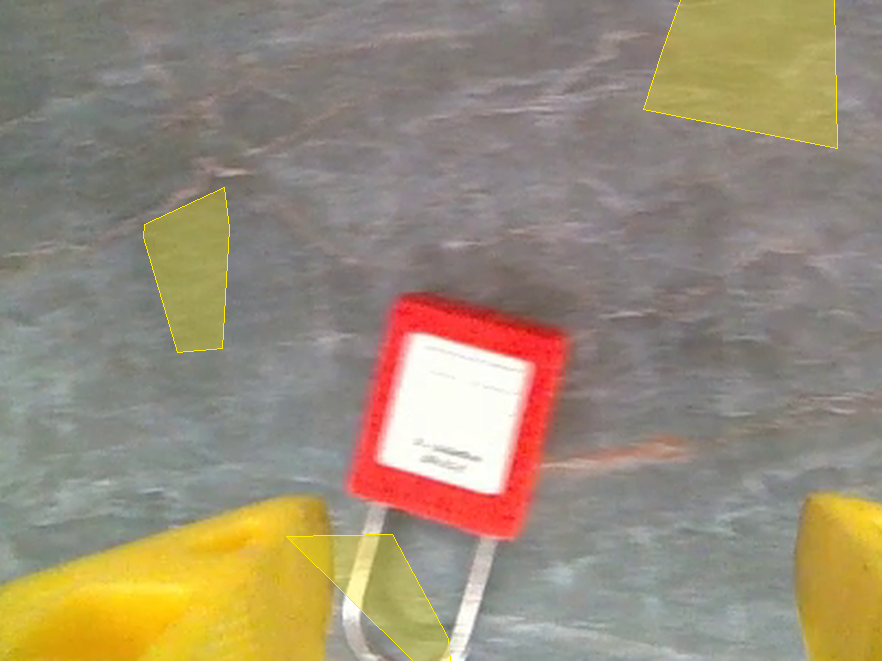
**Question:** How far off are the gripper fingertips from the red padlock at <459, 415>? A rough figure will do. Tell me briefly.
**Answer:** Approximately 9cm.

